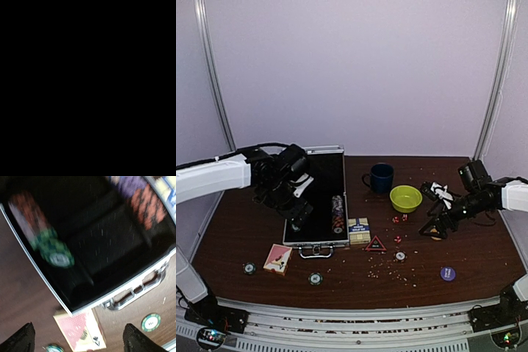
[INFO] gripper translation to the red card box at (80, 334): 2 mm to the right, 94 mm down, 63 mm forward
